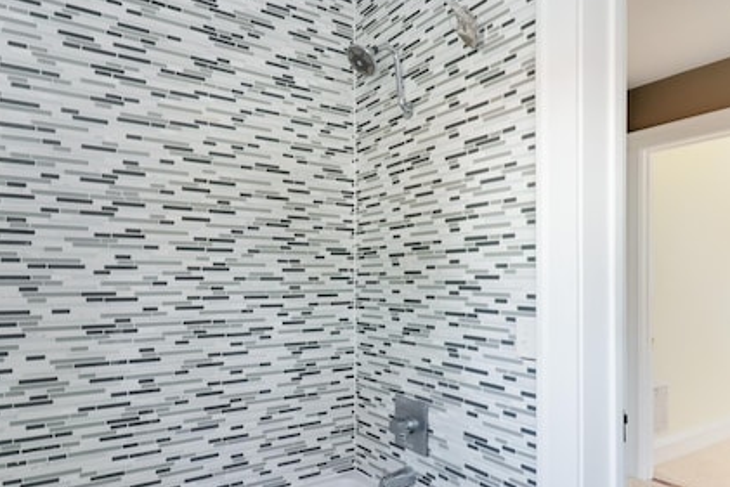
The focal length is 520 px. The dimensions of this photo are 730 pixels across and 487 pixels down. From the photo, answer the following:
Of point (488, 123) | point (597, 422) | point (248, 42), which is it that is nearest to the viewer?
point (597, 422)

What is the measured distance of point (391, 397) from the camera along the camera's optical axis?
1868 millimetres

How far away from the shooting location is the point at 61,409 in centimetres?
145

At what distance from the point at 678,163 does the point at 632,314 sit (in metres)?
1.24

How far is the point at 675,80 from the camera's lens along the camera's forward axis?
127 inches

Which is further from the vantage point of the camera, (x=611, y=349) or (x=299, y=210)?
(x=299, y=210)

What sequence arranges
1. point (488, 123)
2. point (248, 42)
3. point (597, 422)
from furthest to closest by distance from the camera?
point (248, 42) > point (488, 123) > point (597, 422)

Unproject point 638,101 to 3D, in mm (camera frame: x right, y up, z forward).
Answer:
(1732, 891, 3405)

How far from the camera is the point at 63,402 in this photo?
1.45 meters

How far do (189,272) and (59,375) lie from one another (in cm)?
48

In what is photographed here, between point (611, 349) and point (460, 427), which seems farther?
point (460, 427)

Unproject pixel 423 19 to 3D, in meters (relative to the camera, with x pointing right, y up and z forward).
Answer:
(0.20, 0.76, 1.83)

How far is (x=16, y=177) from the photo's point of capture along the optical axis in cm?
144

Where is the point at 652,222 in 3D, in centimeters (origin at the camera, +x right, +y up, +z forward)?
(185, 13, 342)

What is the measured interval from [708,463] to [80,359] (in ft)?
12.8

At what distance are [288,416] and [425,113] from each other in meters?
1.19

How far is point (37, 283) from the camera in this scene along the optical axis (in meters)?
1.44

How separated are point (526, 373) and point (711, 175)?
3.46 meters

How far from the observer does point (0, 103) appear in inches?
56.3

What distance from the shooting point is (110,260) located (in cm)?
155

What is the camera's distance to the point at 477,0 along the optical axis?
63.5 inches

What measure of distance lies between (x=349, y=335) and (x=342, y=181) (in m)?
0.61
